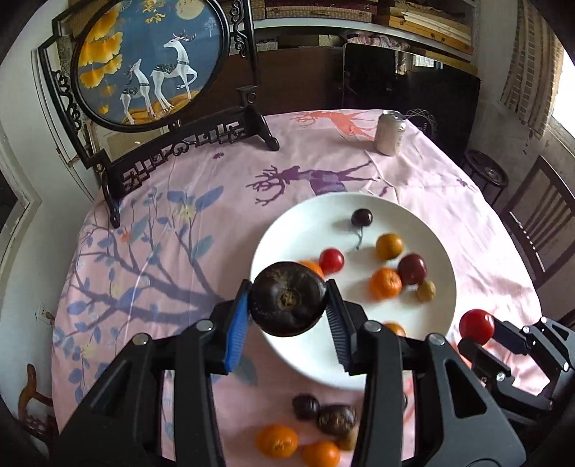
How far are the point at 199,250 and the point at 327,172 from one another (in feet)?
0.84

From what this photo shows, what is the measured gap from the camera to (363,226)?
0.961 feet

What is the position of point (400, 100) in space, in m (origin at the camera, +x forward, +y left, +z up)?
(1.816, -1.181, 1.342)

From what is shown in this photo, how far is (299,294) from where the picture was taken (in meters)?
0.11

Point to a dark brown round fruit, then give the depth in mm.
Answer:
[288, 304], 105 mm

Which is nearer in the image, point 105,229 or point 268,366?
point 268,366

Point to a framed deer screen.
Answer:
(144,61)

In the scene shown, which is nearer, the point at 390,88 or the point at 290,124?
the point at 290,124

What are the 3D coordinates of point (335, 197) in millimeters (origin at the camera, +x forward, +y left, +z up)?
(309, -68, 44)

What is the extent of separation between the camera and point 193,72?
31.1 centimetres

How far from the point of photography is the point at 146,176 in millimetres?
397

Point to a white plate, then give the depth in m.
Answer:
(288,223), 0.286 m

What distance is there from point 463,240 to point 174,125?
0.56m

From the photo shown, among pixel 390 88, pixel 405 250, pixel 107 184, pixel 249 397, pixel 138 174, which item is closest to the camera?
pixel 249 397

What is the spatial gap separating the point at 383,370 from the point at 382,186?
35.3 centimetres

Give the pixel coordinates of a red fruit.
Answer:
(476, 326)

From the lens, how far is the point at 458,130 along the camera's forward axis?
3.366 feet

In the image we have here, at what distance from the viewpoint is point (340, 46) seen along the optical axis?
2.813 ft

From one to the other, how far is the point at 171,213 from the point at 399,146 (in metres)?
0.47

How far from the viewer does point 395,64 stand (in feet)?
5.69

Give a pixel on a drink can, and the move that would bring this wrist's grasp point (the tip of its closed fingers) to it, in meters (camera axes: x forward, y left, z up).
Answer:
(391, 132), offset (0.256, -0.212, 0.230)

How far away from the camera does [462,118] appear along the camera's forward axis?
962mm
